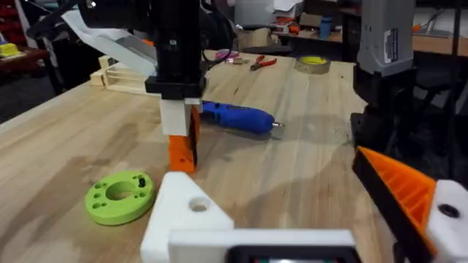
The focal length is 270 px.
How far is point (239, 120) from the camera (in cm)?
50.9
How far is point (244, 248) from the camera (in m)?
0.12
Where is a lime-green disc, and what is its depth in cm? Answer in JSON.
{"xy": [119, 198], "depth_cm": 37.5}
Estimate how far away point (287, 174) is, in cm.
42.2
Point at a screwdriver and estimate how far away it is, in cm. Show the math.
Position in the image: (246, 119)
Endpoints: (240, 129), (244, 107)
Size in the image = √((244 - 240)² + (129 - 107)²) = 22 px
Actual size ≈ 4.4 cm
Depth = focal length × actual size / size in the image = 270 × 4.4 / 22 = 54.0 cm
